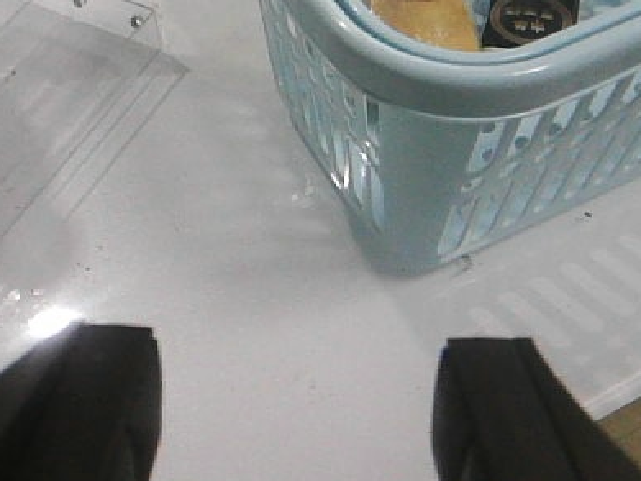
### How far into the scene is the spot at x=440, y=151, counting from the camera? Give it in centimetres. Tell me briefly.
I'd say 31.8 cm.

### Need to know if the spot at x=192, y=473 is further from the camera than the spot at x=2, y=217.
nope

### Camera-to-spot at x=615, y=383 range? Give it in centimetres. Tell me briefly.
About 40.0 cm from the camera.

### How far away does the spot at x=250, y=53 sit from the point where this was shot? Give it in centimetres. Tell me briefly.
The spot at x=250, y=53 sits about 52.2 cm away.

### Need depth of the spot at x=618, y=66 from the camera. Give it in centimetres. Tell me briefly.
Maybe 27.5 cm.

